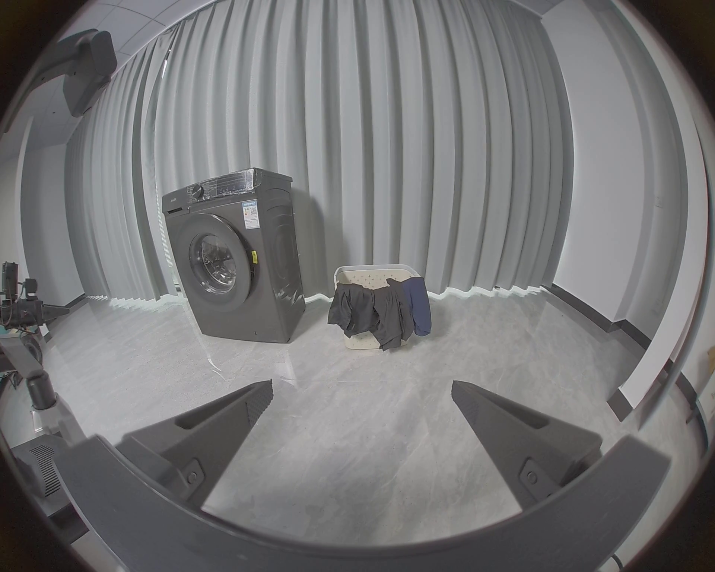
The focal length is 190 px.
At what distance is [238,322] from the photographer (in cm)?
92.1

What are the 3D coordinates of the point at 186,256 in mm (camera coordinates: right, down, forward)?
(-857, -147, 763)

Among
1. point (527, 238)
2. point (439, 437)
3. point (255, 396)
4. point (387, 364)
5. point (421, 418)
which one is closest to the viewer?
point (255, 396)

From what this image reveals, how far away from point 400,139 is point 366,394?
141.6 centimetres

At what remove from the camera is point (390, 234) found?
1.225 meters

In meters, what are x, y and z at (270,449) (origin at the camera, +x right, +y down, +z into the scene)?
(-0.284, 0.537, 0.482)

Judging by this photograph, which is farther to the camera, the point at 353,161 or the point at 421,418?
the point at 353,161

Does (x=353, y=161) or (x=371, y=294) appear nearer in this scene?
(x=371, y=294)

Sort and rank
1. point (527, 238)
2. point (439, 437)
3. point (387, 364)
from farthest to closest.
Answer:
point (527, 238) → point (387, 364) → point (439, 437)

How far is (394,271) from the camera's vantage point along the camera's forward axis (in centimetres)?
103.1

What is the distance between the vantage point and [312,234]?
4.274ft

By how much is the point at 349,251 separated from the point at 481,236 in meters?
0.959

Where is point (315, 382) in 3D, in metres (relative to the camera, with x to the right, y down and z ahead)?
(-0.176, 0.408, 0.760)

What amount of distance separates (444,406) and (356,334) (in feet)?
1.510

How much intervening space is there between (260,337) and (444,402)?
93.1 cm

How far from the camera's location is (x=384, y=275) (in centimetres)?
103.7

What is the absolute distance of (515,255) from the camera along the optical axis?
1.275 m

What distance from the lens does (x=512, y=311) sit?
1.170 m

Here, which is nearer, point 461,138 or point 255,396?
point 255,396

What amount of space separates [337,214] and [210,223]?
771 mm

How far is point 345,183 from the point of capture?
1.173 metres

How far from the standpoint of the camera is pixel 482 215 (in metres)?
1.159

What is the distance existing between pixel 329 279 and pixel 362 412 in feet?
3.013
